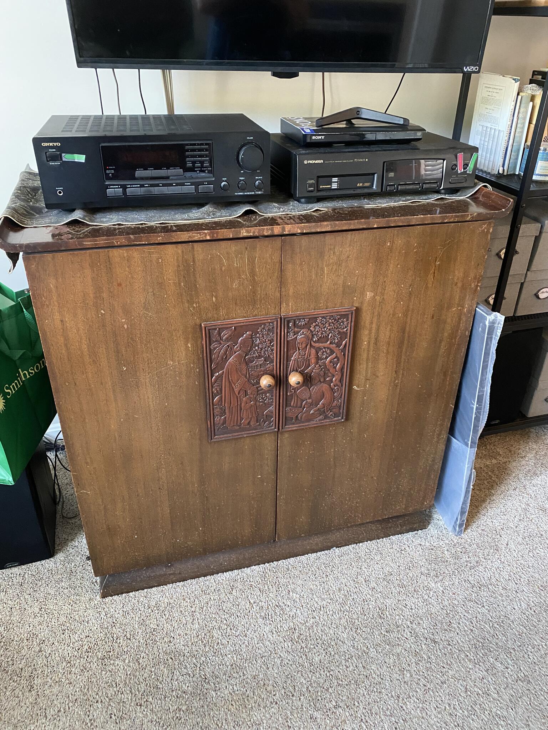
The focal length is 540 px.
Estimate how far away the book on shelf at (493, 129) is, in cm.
151.9
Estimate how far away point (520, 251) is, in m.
1.554
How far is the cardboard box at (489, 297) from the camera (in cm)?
162.2
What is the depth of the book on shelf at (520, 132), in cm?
149.0
